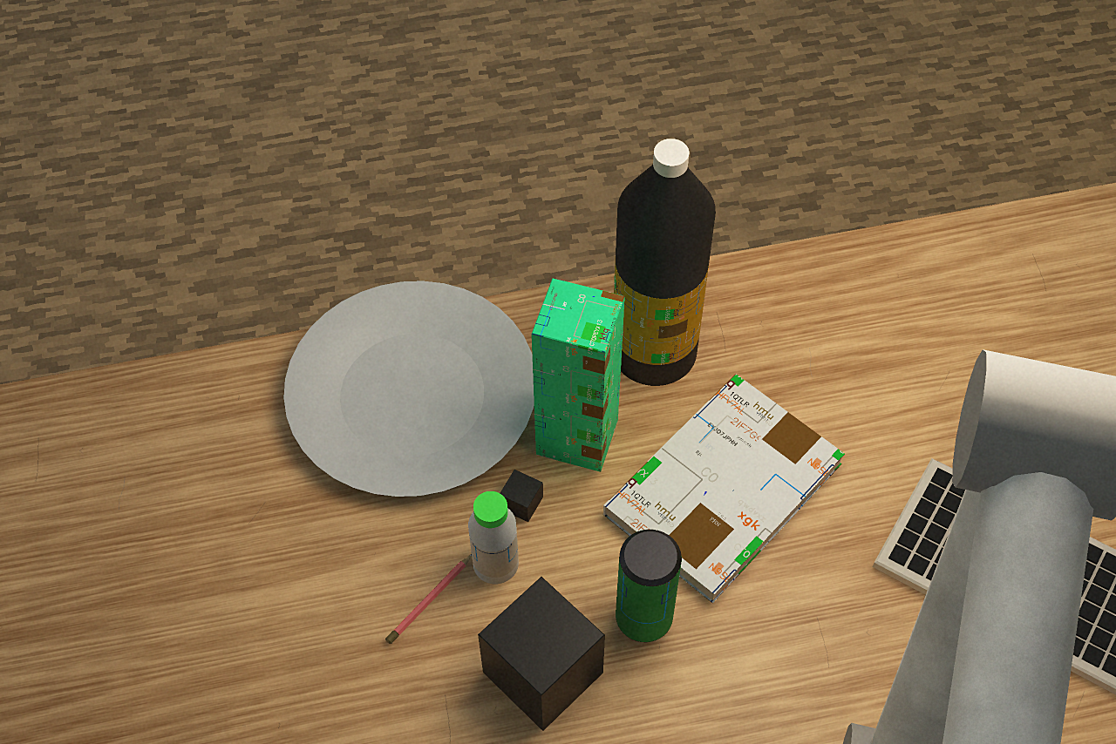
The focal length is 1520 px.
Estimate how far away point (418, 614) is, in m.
1.400
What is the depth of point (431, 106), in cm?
261.7
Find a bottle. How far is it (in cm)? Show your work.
Position in the image: (663, 266)
Edge pixels: (615, 260), (708, 264)
Size in pixels = √((708 - 615)² + (264 - 260)²) = 93 px
Real size ≈ 8.4 cm
Depth = focal length × real size / size in pixels = 1520 × 8.4 / 93 = 137.3 cm
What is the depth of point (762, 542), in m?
1.419
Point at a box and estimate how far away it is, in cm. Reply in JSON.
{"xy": [577, 373], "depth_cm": 134.0}
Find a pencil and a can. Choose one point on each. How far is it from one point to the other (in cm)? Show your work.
Pencil: at (427, 600), depth ≈ 140.5 cm
Can: at (647, 585), depth ≈ 127.8 cm
Difference in the image plane ≈ 19.9 cm
Depth difference = 140.5 - 127.8 = 12.7 cm
Straight-line distance = √(difference in the image plane² + depth difference²) = √(19.9² + 12.7²) = 23.6 cm
